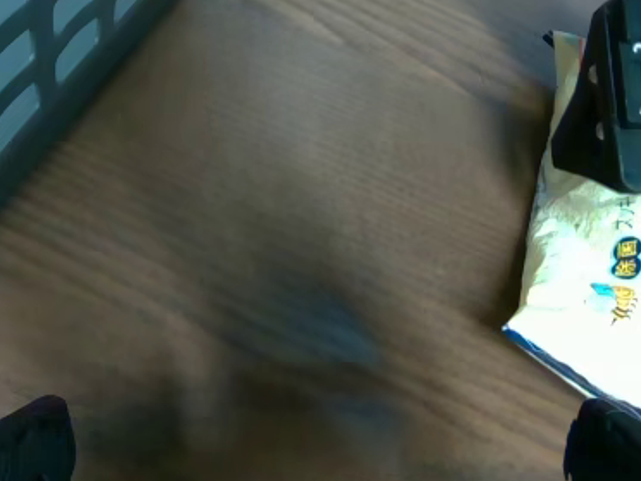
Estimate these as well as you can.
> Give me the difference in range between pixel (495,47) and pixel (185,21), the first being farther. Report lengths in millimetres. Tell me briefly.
It's 54 millimetres deeper.
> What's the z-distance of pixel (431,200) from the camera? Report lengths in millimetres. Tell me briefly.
Estimated at 260 millimetres.
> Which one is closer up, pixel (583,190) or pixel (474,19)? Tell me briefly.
Pixel (583,190) is in front.
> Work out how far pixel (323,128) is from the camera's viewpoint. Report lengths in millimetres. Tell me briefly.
263 millimetres.
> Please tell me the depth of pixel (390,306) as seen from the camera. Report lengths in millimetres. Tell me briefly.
Estimated at 228 millimetres.
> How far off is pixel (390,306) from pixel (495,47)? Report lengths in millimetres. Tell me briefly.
Straight line: 187 millimetres.
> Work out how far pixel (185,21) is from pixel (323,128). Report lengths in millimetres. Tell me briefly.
Just about 88 millimetres.
